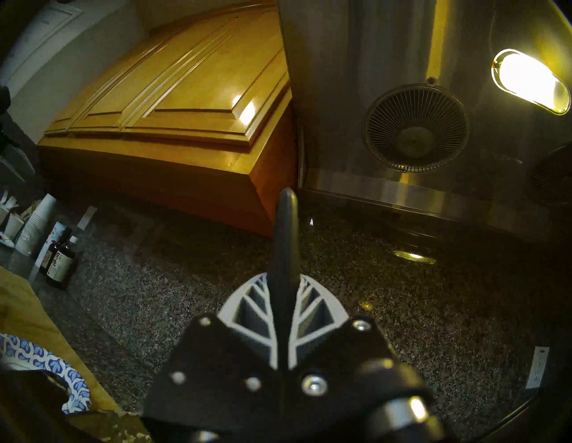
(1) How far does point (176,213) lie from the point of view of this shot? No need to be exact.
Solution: about 73 cm
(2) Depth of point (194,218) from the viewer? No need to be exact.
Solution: about 70 cm
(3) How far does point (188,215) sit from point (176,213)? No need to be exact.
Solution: about 5 cm
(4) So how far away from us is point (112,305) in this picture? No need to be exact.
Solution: about 61 cm
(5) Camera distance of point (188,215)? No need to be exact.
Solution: about 72 cm
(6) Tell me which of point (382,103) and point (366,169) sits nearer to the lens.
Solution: point (382,103)
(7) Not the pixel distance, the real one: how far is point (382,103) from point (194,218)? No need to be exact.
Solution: about 61 cm
